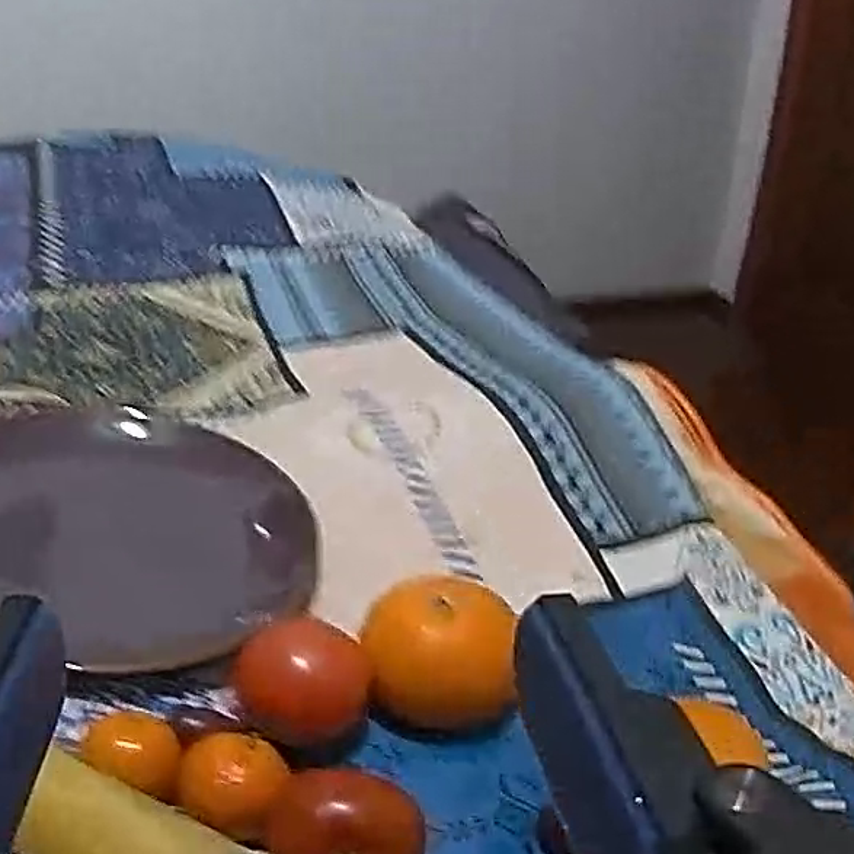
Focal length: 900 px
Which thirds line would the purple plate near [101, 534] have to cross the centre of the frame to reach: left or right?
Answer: right
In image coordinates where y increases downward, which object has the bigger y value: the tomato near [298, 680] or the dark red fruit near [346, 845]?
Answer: the dark red fruit
